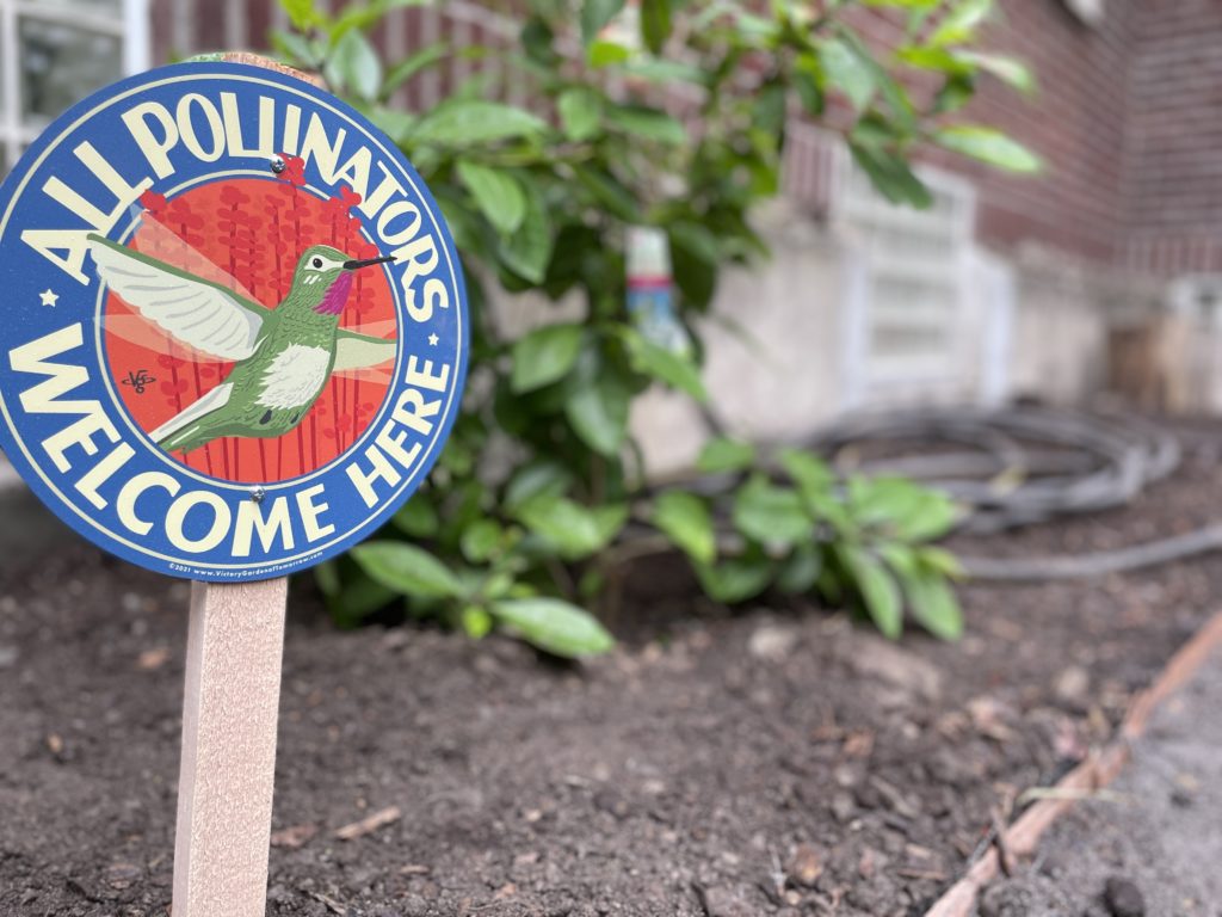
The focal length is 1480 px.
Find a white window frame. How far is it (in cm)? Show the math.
Pixel: (870, 263)
Endpoints: (893, 400), (919, 167)
Apparent size = sqrt((919 - 893)^2 + (400 - 167)^2) = 234 px
Physical size ≈ 50.8 cm
Depth = focal length * physical size / apparent size = 1480 * 50.8 / 234 = 321.3 cm
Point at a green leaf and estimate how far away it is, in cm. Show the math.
Pixel: (475, 123)
Endpoints: (415, 124), (544, 121)
Apparent size = sqrt((544 - 415)^2 + (124 - 121)^2) = 129 px
Physical size ≈ 10.3 cm
Depth = focal length * physical size / apparent size = 1480 * 10.3 / 129 = 118.2 cm
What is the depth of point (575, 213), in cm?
149.7
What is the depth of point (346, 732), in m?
1.260
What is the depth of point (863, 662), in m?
1.613
